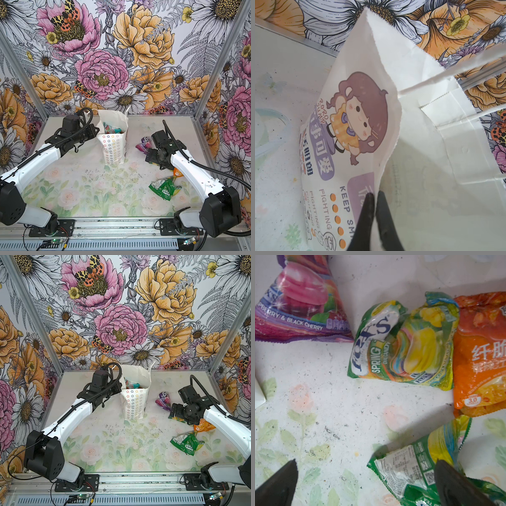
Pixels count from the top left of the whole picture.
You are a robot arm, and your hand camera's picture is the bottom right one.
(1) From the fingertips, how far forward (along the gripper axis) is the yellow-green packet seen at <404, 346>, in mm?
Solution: 72
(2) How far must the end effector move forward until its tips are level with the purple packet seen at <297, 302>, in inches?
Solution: 4.3
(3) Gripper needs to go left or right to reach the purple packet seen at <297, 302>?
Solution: left
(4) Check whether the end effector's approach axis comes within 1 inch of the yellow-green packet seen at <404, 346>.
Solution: No
